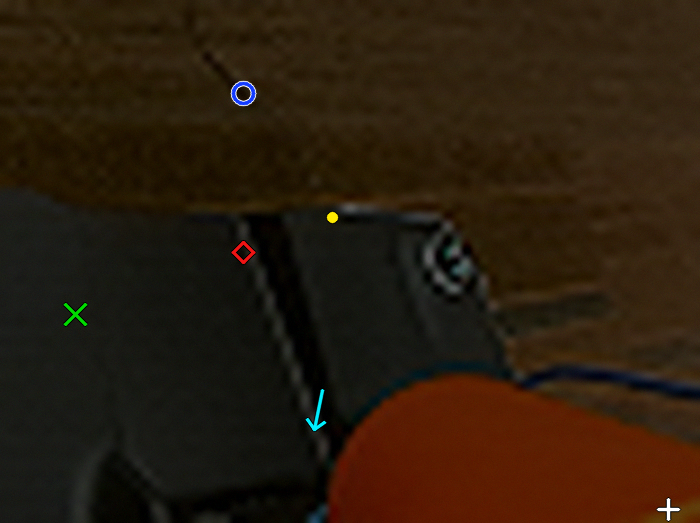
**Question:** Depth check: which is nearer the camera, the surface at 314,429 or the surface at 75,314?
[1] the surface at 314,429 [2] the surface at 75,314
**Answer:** [2] the surface at 75,314

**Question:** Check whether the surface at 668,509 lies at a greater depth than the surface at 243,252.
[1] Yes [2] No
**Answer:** [2] No

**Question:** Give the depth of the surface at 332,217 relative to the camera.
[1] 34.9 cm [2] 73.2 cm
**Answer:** [2] 73.2 cm

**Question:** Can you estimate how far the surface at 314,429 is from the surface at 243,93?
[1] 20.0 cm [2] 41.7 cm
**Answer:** [2] 41.7 cm

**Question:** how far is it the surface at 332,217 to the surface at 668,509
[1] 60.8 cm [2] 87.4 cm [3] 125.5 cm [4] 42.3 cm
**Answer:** [1] 60.8 cm

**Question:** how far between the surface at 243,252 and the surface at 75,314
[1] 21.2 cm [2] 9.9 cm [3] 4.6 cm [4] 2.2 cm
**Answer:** [1] 21.2 cm

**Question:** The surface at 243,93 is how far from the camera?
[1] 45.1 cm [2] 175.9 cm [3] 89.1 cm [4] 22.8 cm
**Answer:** [3] 89.1 cm

